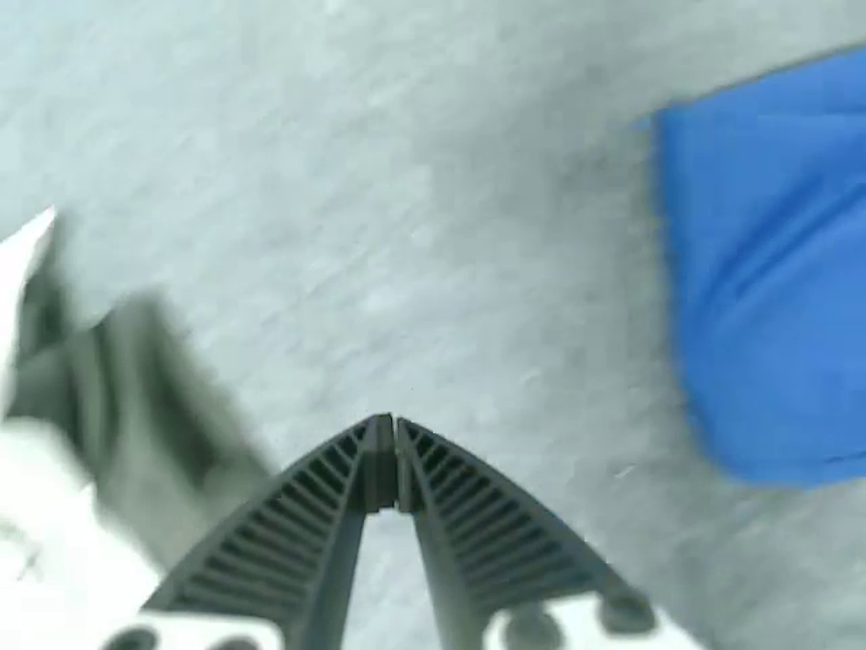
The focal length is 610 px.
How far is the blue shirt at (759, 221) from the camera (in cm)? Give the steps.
Real size ≈ 15.8 cm
Edge pixels: (759, 80), (759, 482)
Apparent size = 482 - 80 = 402 px
Depth = focal length * real size / apparent size = 610 * 15.8 / 402 = 24.0 cm
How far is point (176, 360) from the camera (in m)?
0.26
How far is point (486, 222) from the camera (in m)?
0.24
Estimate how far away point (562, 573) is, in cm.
8.5
